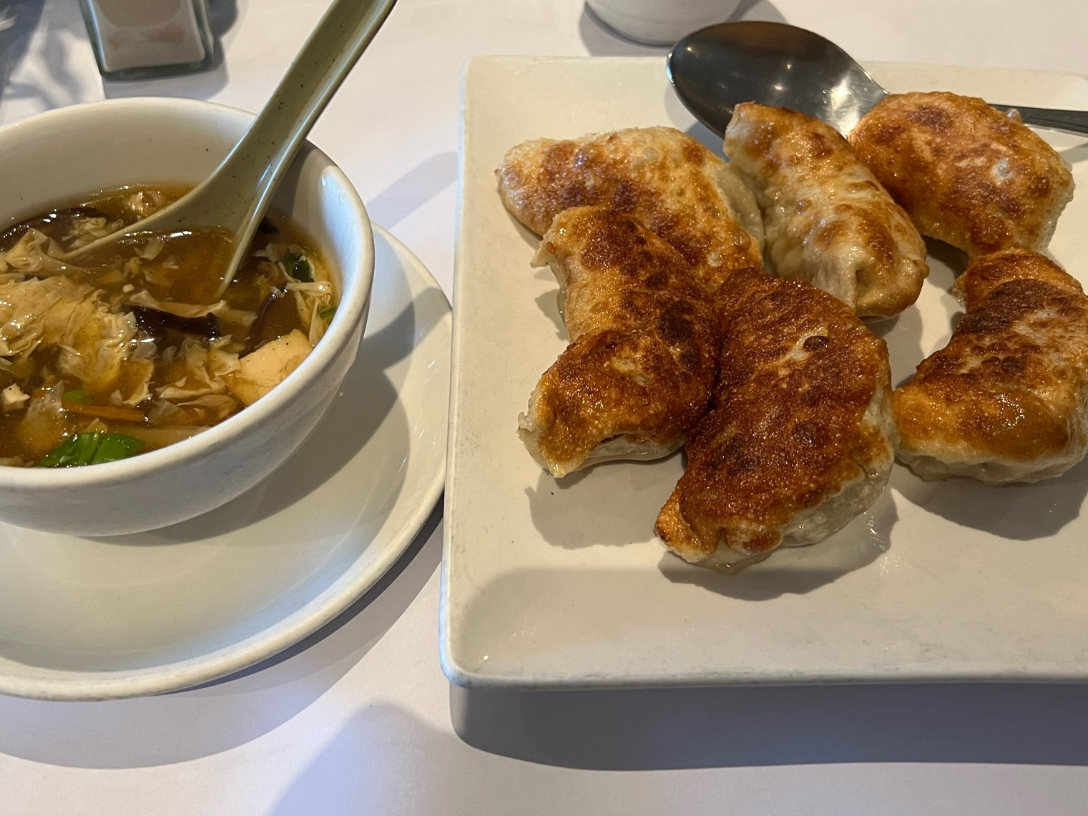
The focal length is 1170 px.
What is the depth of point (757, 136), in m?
0.326
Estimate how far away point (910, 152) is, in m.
0.325
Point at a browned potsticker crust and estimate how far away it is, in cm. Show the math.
Location: (783, 425)
Opposite edges: (734, 559), (826, 293)
Size in pixels = sqrt((826 - 734)**2 + (559 - 293)**2) = 281 px
Physical size ~ 6.2 cm
Depth = focal length * physical size / size in pixels = 1170 * 6.2 / 281 = 25.8 cm
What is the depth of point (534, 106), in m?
0.345
